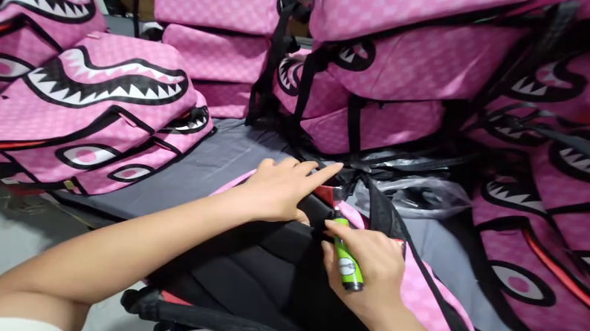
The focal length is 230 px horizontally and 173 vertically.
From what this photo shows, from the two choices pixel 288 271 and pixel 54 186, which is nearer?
pixel 288 271

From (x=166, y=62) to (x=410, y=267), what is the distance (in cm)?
63.9

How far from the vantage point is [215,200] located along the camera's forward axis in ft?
0.719

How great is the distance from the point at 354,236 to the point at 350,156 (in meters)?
0.459

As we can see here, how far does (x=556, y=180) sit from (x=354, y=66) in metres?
0.454

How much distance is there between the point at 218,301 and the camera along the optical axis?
1.032ft

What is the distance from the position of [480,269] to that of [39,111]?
983 millimetres

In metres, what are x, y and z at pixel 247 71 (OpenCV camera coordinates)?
(-0.142, -0.348, 0.721)

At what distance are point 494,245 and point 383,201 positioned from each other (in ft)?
1.229

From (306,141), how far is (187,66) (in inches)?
17.05

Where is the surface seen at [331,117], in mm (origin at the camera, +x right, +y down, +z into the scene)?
(83, -152, 650)

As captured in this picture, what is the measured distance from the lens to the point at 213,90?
74.6 centimetres

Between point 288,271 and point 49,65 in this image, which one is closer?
point 288,271

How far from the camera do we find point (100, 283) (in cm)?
15.2

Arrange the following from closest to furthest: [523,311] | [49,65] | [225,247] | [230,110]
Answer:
[225,247]
[523,311]
[49,65]
[230,110]

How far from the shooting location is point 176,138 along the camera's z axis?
57.6 cm

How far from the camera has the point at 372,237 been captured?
27.0cm

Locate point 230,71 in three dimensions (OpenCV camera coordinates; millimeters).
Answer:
(-187, -345, 705)

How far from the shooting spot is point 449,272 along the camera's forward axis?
0.487 metres

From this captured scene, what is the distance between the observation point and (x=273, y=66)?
70.2 cm

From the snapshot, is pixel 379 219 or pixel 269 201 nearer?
pixel 269 201

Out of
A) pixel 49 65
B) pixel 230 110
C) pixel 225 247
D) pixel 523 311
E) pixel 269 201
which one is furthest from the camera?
pixel 230 110

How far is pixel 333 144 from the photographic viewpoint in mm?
694
